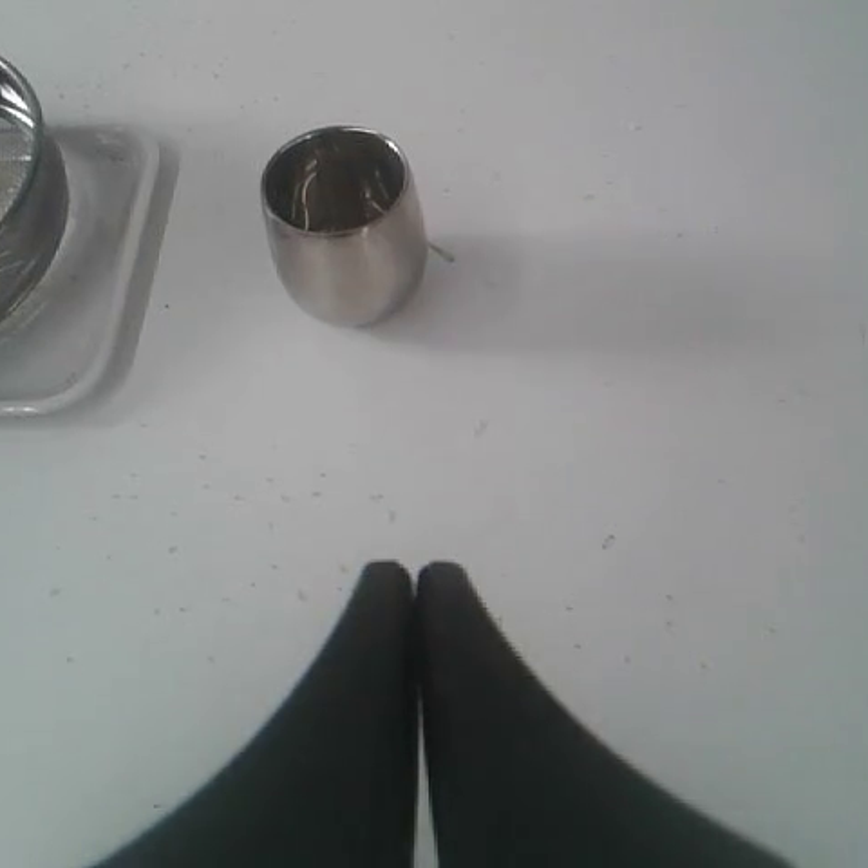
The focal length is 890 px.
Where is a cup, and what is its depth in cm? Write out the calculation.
Pixel: (340, 203)
Edges: (325, 129), (364, 324)
Size in pixels = sqrt((364 - 325)^2 + (324 - 129)^2) = 199 px
Actual size: about 9.3 cm
Depth = focal length * actual size / size in pixels = 890 * 9.3 / 199 = 41.6 cm
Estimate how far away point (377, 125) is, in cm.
53.3
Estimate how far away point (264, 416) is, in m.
0.426
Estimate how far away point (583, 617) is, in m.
0.361
